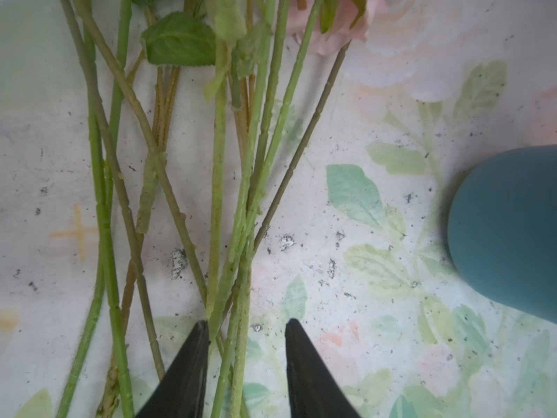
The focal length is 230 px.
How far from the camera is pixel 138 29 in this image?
0.12m

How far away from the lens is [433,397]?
19.5 centimetres

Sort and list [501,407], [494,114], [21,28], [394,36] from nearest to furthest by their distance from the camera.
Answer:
[21,28], [394,36], [494,114], [501,407]

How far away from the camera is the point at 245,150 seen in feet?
0.36

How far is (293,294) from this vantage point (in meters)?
0.16

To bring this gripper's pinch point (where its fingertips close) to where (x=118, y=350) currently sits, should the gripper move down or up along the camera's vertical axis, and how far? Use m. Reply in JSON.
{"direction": "down", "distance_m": 0.022}

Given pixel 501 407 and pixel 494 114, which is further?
pixel 501 407

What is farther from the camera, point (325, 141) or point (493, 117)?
point (493, 117)

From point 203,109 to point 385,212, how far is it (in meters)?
0.14

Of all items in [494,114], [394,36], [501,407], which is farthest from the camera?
[501,407]

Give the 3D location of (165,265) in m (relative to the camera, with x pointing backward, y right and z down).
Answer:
(-0.139, -0.071, 0.033)

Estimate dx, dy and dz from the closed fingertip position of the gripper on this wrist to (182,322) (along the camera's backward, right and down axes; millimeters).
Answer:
(-50, -48, 19)

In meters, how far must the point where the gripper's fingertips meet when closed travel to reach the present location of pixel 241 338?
0.06

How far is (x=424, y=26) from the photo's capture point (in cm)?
16.9

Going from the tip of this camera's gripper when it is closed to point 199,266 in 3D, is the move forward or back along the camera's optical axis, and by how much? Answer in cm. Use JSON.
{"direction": "forward", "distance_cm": 4.7}

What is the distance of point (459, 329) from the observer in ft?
0.64

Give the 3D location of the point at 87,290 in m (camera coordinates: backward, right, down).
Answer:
(-0.129, -0.115, 0.046)

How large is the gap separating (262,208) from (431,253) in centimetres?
12.7

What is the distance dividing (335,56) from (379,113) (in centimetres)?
4.6

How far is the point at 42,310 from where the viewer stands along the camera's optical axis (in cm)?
12.3

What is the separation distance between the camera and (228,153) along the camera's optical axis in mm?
143

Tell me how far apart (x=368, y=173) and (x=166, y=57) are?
0.452 feet

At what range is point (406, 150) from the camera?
0.17 m

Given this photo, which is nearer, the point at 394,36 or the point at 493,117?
the point at 394,36

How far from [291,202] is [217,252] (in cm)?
5.7

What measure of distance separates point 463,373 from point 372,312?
0.09 m

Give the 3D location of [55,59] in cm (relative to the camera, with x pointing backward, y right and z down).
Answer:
(-11.5, -12.7, -8.0)
